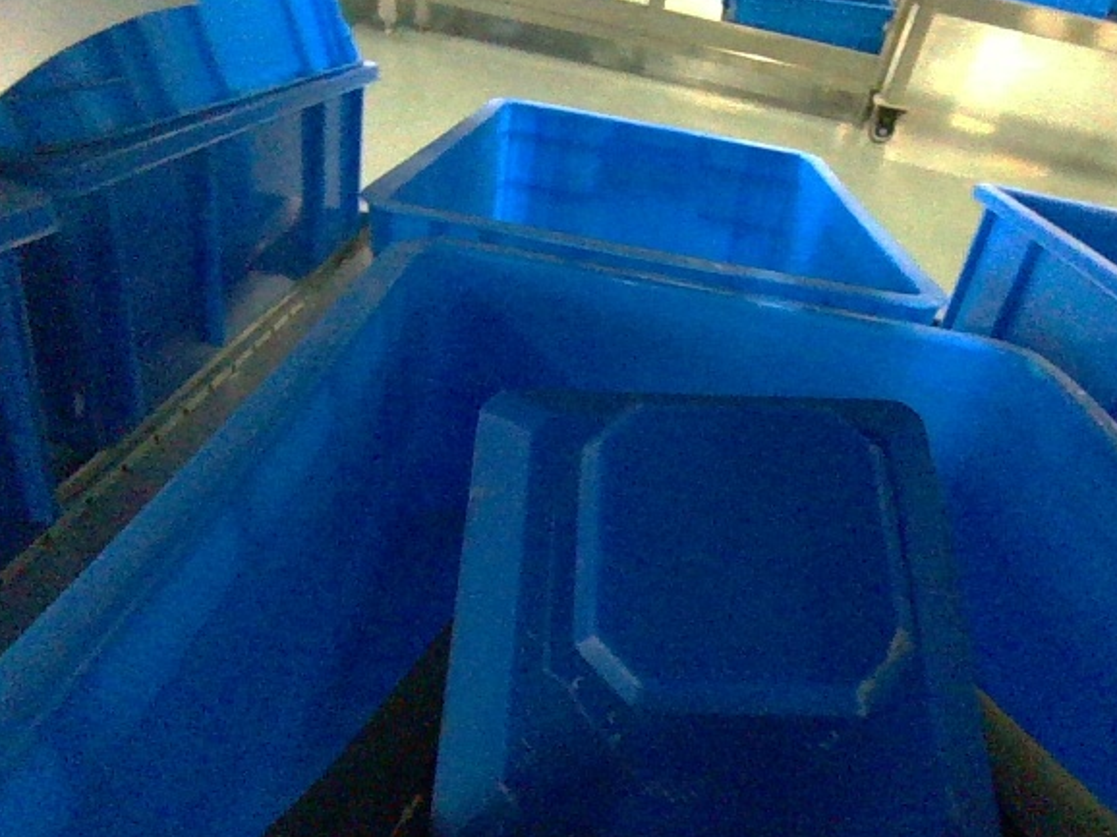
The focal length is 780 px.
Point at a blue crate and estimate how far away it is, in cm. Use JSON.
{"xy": [530, 174], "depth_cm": 77.9}
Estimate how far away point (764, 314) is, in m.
0.384
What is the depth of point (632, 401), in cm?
7.5
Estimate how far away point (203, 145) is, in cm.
45.6
